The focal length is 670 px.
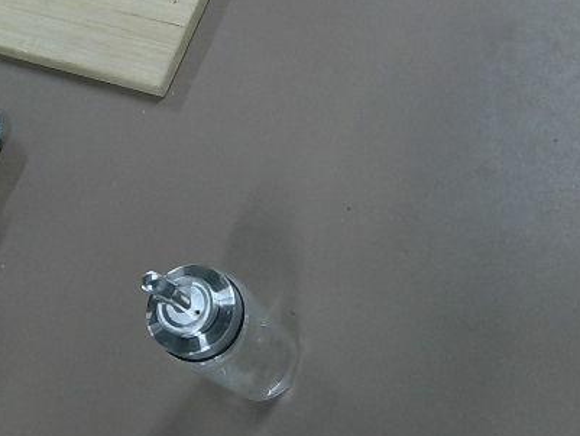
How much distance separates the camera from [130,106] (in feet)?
2.018

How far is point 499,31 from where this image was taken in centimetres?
56.9

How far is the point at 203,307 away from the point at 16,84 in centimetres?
39.8

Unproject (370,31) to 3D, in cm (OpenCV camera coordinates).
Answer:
(7.1, -16.4, 59.3)

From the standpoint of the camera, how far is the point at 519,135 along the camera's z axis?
53.5 centimetres

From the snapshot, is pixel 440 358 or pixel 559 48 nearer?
pixel 440 358

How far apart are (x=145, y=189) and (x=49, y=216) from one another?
3.47 inches

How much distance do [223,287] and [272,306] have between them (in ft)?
0.550

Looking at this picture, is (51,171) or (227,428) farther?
(51,171)

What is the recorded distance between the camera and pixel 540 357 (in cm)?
47.6

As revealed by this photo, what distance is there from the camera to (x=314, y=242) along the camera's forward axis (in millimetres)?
538

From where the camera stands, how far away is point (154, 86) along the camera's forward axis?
1.971 ft

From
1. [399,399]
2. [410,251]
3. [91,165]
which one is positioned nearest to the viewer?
[399,399]

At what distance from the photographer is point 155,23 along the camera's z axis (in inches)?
24.40

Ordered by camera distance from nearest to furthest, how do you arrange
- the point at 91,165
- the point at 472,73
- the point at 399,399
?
the point at 399,399, the point at 472,73, the point at 91,165

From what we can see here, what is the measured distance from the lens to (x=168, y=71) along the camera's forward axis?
0.603 meters

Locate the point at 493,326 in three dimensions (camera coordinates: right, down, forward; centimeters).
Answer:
(15.2, 8.1, 48.9)

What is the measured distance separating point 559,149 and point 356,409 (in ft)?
0.846

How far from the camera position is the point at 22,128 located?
2.065 ft

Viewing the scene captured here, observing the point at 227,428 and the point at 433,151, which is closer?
the point at 227,428

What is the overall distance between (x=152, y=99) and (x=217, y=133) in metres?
0.073

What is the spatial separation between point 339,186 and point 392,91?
95mm

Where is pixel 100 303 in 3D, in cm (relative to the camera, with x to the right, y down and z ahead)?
(-15.6, 7.1, 55.7)
